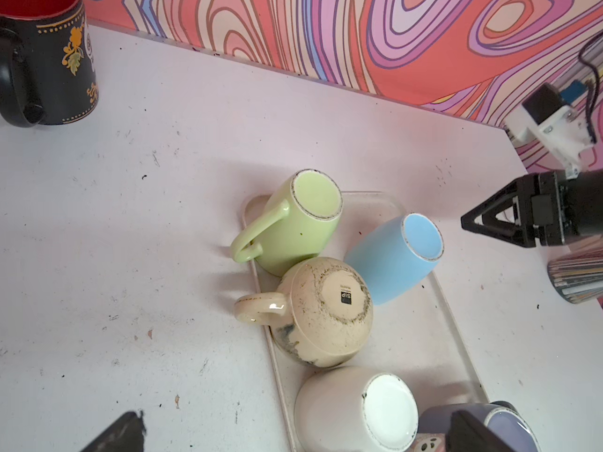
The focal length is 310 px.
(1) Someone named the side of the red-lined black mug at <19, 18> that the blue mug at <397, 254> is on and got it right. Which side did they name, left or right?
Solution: right
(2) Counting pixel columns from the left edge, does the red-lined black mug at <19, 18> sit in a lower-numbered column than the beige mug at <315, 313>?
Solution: yes
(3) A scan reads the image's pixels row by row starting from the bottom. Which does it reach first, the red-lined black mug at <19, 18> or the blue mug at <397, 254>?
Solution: the blue mug
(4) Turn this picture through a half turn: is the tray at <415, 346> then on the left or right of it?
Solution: left
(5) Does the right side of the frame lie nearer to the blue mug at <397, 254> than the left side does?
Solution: yes
